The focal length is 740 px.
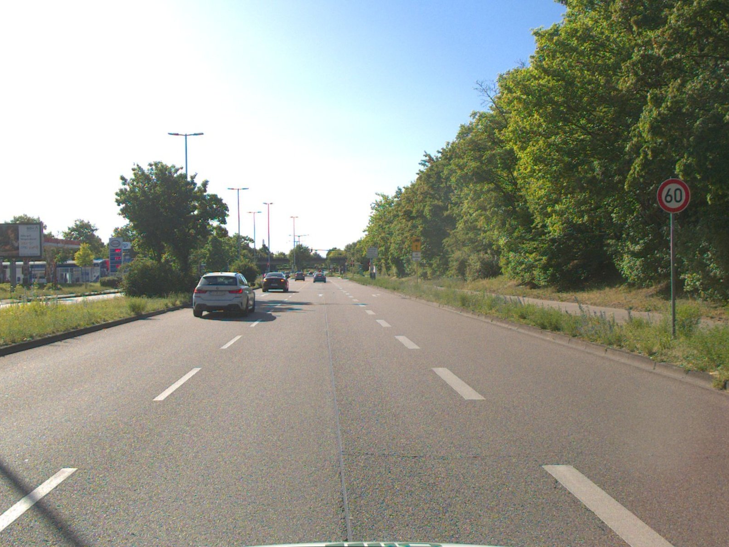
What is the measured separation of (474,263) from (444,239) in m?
13.6

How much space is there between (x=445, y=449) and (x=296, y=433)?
1.46 metres

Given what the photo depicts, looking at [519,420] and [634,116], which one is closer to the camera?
[519,420]

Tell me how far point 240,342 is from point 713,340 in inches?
374

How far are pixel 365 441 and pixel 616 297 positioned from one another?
21467 mm

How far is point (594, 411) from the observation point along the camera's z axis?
828 centimetres

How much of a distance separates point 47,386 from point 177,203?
91.7 feet

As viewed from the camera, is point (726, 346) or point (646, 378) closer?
point (726, 346)

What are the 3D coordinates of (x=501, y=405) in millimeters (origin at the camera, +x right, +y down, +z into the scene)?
(1592, 1463, 8600)

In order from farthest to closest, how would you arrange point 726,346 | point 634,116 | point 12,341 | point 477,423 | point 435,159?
1. point 435,159
2. point 634,116
3. point 12,341
4. point 726,346
5. point 477,423

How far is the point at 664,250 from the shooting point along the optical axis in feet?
72.5

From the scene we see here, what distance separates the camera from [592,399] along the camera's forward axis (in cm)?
902

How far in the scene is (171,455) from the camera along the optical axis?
627 cm

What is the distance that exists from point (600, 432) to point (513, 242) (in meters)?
31.1

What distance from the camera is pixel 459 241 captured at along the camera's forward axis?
56438mm

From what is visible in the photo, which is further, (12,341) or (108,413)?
(12,341)

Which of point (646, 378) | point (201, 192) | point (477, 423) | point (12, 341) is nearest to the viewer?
point (477, 423)

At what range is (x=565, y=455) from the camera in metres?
6.28

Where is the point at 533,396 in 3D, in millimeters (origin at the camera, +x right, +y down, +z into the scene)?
(2090, 1457, 9197)

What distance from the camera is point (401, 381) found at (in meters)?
10.5

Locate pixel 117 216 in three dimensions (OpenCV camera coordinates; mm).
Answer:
(-12391, -2728, 36590)

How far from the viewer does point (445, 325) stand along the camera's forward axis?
2159 cm

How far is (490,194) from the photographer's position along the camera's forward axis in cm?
3664
